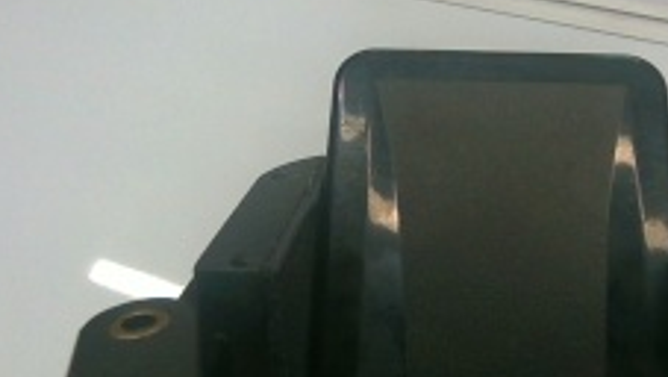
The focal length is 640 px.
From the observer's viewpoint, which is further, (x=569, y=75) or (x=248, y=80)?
(x=248, y=80)

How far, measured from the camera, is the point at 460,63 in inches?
3.92

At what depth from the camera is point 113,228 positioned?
211mm

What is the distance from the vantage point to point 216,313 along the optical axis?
7.6 cm

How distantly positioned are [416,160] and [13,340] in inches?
5.95

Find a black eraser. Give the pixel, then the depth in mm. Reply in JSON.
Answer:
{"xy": [501, 301], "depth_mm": 82}

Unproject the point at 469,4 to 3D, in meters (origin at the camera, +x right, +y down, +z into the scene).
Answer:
(0.051, -0.069, 0.237)

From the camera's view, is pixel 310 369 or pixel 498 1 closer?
pixel 310 369

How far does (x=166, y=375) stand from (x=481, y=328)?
0.038 meters

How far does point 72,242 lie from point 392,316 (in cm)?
15.3

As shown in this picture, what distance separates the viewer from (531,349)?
0.078 m

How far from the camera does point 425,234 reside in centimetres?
8.8

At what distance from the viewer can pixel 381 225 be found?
90 millimetres

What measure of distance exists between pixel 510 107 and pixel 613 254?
0.027m

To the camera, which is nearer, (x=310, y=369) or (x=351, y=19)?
(x=310, y=369)

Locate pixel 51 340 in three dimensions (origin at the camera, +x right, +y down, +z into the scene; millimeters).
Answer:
(-78, 43, 193)

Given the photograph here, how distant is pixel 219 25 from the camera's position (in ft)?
0.838

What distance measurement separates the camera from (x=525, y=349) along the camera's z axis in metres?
0.079
